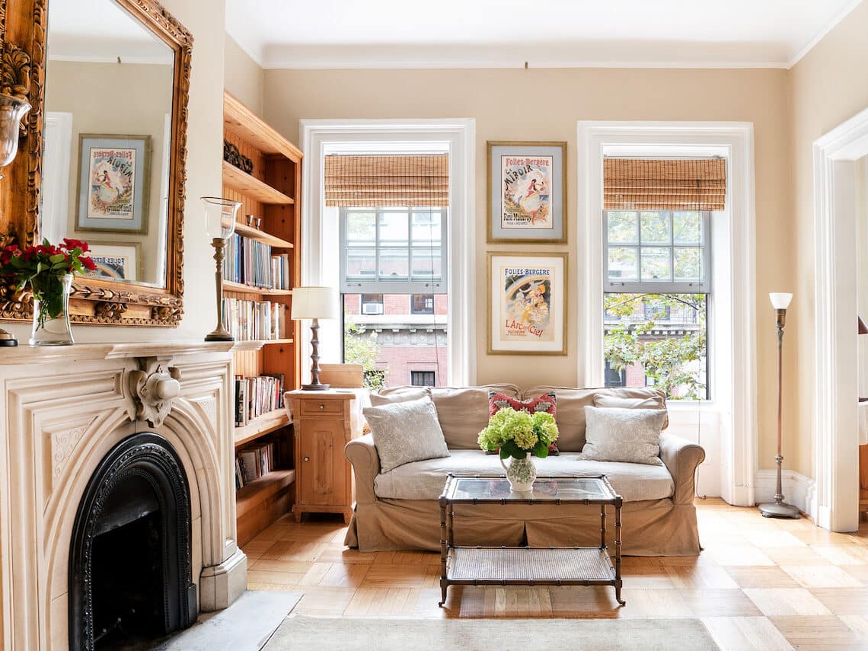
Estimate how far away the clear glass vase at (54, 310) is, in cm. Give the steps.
Opposite edges: (52, 275), (52, 346)
True size ~ 19.6 cm
Apparent size = 346 - 275 = 71 px
Focal length ~ 660 px
Depth = focal length * true size / apparent size = 660 * 19.6 / 71 = 182.2 cm
